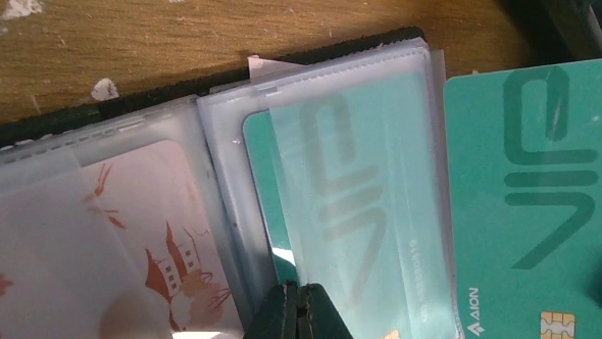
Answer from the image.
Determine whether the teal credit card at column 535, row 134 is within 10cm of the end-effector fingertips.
yes

